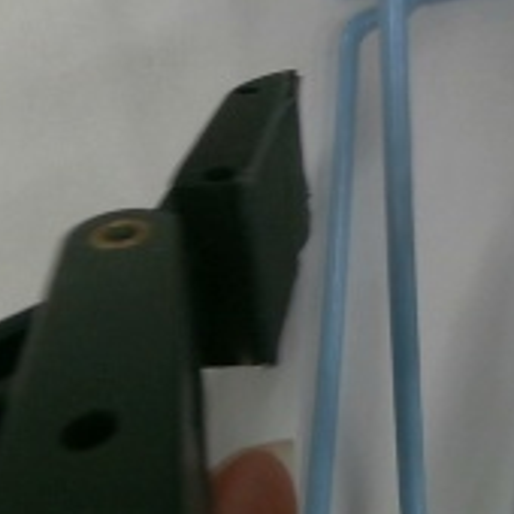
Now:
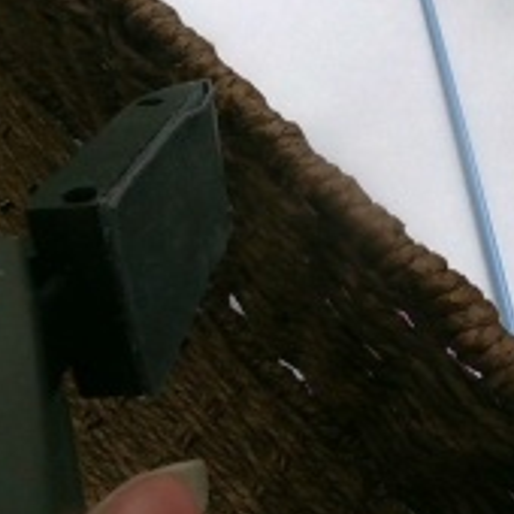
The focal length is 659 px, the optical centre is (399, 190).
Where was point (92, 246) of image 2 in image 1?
on the gripper
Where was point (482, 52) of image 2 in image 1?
out of view
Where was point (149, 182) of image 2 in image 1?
on the gripper
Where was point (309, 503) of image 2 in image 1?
out of view
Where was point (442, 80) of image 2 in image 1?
out of view
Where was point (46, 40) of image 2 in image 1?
out of view
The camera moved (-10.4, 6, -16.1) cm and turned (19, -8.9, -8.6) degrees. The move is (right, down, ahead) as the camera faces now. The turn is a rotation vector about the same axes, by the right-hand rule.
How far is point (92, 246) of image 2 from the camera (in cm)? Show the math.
Match in image 1: it moves with the camera, so can't triangulate
Depth ≈ 7.4 cm
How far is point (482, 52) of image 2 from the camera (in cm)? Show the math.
Match in image 1: out of view, so can't triangulate
Depth ≈ 32.2 cm
